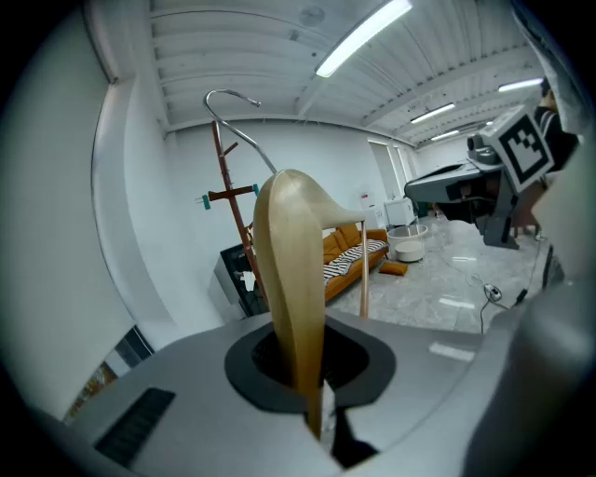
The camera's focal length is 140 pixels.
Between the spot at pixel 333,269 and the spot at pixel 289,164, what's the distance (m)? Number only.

1.7

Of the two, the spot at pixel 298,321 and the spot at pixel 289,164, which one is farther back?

spot at pixel 289,164

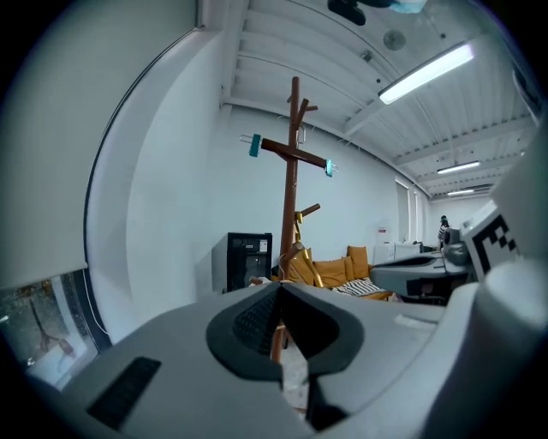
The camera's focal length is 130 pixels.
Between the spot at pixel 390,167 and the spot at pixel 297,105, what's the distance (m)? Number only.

3.8

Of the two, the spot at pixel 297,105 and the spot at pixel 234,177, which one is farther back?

spot at pixel 234,177

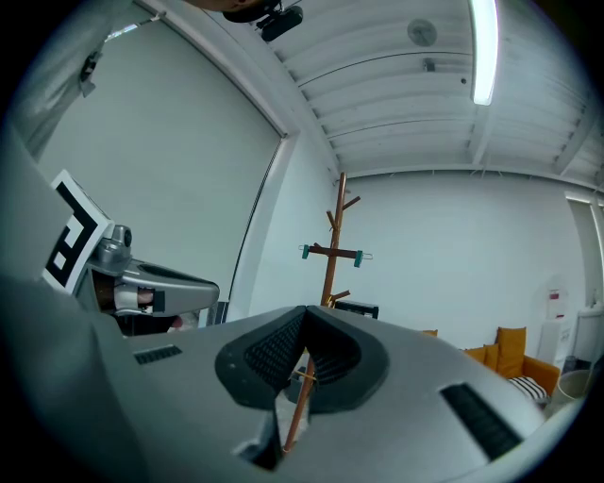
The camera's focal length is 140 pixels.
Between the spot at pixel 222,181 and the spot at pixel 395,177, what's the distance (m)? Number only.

2.1

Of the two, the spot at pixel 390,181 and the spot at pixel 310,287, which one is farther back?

spot at pixel 390,181

